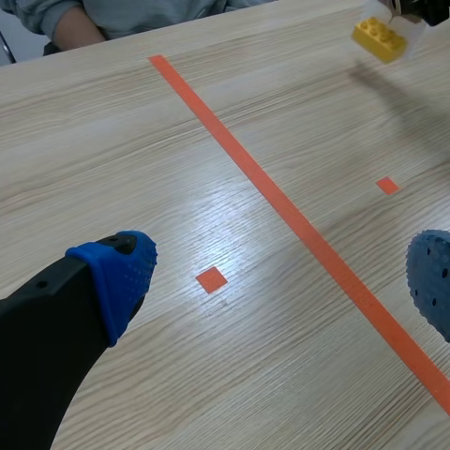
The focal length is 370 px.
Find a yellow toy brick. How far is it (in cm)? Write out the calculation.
Position in the image: (373, 35)
Endpoints: (358, 24), (401, 56)
Size in the image = √((401 − 358)² + (56 − 24)²) = 54 px
Real size ≈ 6.9 cm
Depth = focal length × real size / size in the image = 370 × 6.9 / 54 = 47.3 cm
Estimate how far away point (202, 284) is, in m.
0.314
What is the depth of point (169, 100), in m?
0.446
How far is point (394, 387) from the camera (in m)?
0.280
